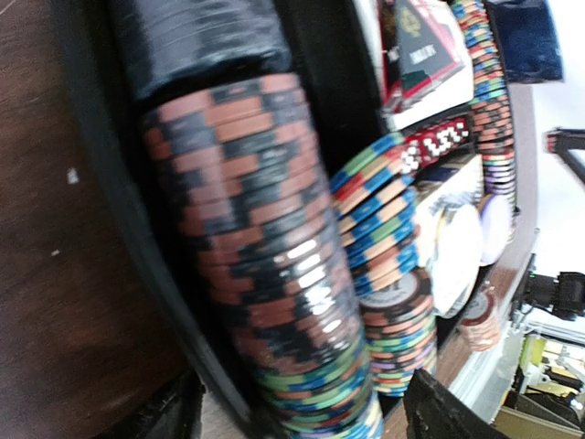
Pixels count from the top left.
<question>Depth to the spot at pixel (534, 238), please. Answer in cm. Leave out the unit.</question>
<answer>55.1</answer>
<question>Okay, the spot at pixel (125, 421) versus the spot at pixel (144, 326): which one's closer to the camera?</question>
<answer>spot at pixel (125, 421)</answer>
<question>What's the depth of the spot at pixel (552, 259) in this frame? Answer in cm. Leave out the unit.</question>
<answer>59.0</answer>
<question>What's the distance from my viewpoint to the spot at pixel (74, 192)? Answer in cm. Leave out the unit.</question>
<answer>6.8</answer>
